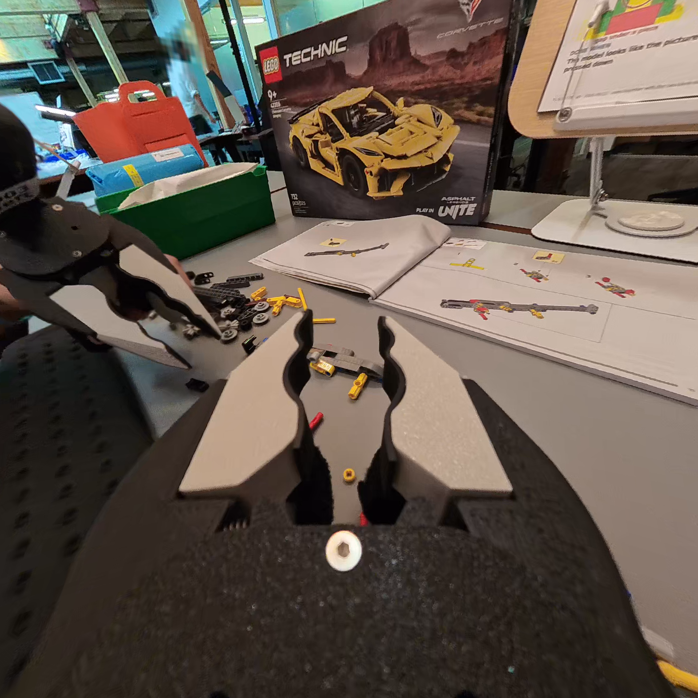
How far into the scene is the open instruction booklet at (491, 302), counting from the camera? around 301 mm
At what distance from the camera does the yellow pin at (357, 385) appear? around 240 mm
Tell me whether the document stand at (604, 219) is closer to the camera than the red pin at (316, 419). no
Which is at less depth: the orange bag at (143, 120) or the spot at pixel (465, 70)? the spot at pixel (465, 70)
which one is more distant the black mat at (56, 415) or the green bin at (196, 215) the green bin
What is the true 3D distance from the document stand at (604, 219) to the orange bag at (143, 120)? around 1487 mm
